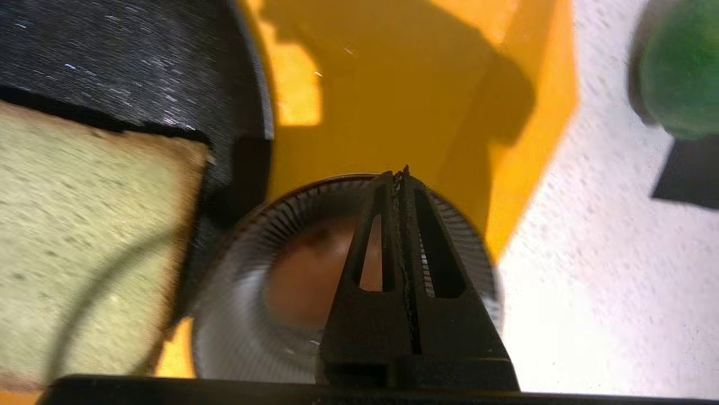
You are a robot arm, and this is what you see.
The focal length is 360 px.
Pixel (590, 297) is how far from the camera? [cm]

The distance from the camera to pixel (590, 297) is 25.5 centimetres.

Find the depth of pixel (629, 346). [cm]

Pixel (629, 346) is at a depth of 28.2 centimetres.

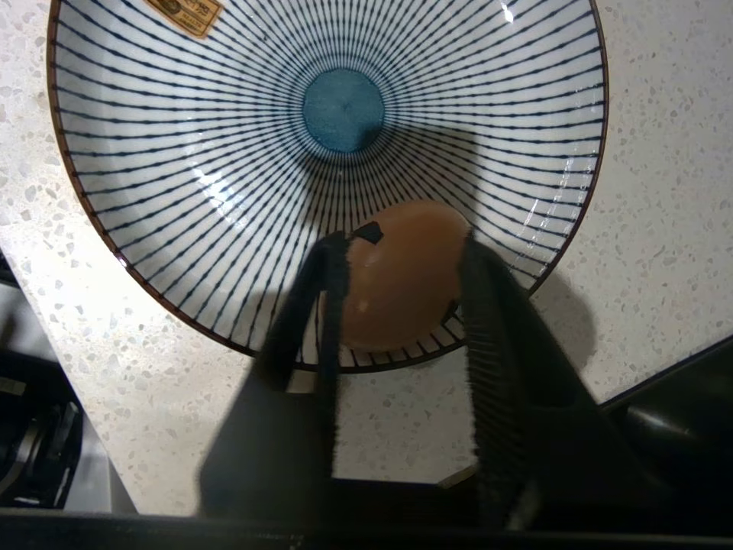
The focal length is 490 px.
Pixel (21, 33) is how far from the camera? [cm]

The distance from the camera to pixel (21, 33) is 16.1 centimetres.

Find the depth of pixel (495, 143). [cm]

Pixel (495, 143) is at a depth of 18.7 centimetres.

